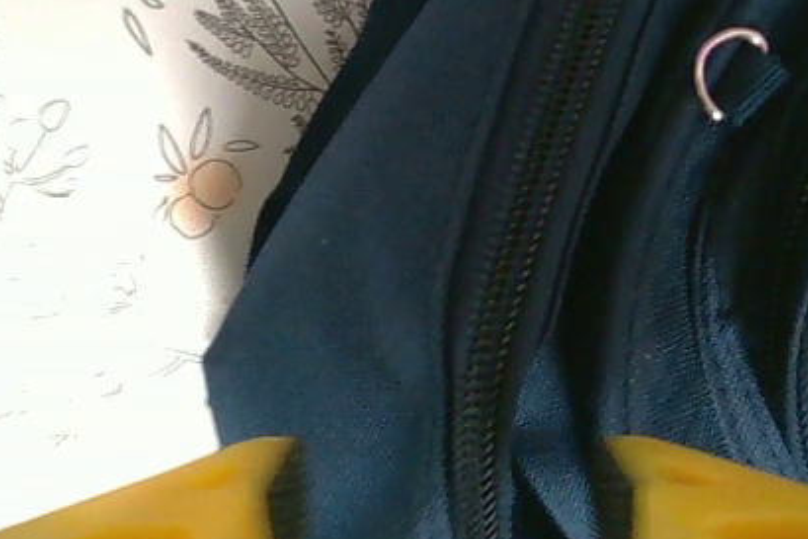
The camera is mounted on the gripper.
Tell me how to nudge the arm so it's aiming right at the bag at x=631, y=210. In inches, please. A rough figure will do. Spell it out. Right one inch, up one inch
